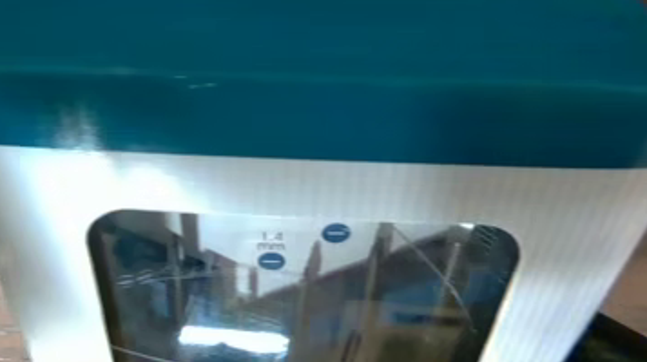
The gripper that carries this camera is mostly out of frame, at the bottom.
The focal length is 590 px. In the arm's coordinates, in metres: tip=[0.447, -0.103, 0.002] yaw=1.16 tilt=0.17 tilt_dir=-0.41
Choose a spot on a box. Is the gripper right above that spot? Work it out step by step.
Box: at (321, 163)
Where the gripper would land: (245, 346)
Offset right in the image ≈ 0.007 m
Offset up in the image ≈ 0.046 m
Image right, in the arm's axes = (cos(yaw), sin(yaw)) = (cos(1.16), sin(1.16)) = (0.399, 0.917)
Image up, in the arm's axes = (-sin(yaw), cos(yaw)) = (-0.917, 0.399)
Move = offset right · image right + offset up · image up = 0.007 · (0.399, 0.917) + 0.046 · (-0.917, 0.399) = (-0.039, 0.025) m
Target = tip + move = (0.447, -0.103) + (-0.039, 0.025) = (0.408, -0.078) m
Distance to move = √((-0.039)² + 0.025²) = 0.046 m
Lined up (within 0.02 m)? 0.046 ≥ 0.02, so no
